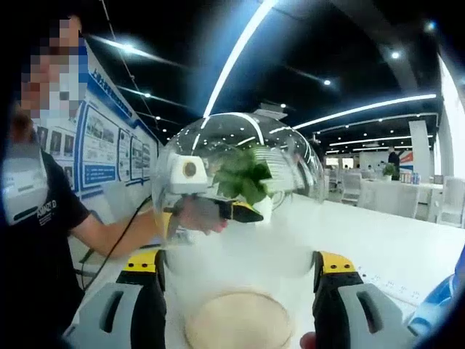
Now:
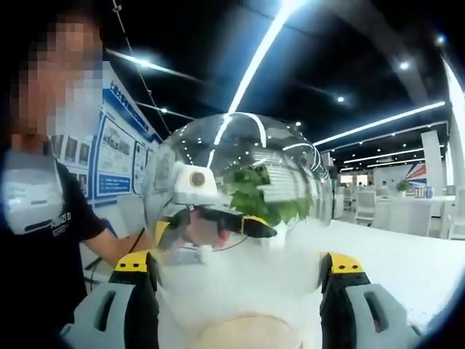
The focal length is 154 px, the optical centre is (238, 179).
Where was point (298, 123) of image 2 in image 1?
[283, 105]
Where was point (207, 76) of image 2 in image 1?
[190, 61]
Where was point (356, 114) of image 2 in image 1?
[343, 99]
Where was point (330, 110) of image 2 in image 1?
[316, 94]
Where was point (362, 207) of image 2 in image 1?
[347, 189]
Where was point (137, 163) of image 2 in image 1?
[122, 150]
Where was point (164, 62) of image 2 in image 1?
[146, 47]
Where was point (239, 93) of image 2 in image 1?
[223, 76]
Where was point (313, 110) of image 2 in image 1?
[298, 93]
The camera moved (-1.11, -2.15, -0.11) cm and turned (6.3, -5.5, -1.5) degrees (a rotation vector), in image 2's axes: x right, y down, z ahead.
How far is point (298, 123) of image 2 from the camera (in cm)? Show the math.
Match in image 1: (283, 105)
Lens distortion: too large to triangulate
Depth by eye ≈ 356.9 cm
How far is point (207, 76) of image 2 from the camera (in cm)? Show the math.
Match in image 1: (190, 61)
Lens distortion: too large to triangulate
Depth by eye ≈ 222.4 cm
